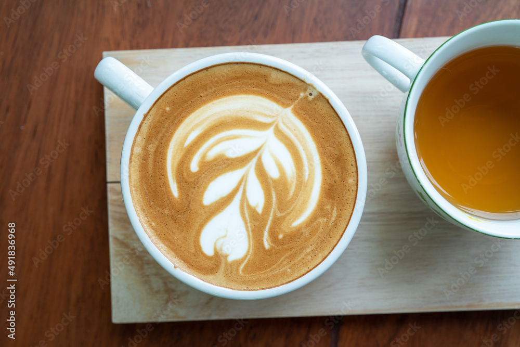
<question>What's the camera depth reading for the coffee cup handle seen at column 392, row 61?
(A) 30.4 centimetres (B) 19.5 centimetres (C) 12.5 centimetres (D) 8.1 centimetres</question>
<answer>B</answer>
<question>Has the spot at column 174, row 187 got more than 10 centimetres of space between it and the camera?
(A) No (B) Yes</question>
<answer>B</answer>
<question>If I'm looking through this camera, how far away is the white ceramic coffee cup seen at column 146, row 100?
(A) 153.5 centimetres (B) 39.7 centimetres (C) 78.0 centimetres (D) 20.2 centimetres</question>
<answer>D</answer>
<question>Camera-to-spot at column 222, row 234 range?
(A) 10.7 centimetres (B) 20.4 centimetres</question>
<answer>B</answer>
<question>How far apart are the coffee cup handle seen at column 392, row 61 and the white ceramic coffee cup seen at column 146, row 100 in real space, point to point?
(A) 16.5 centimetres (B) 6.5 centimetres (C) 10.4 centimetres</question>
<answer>C</answer>
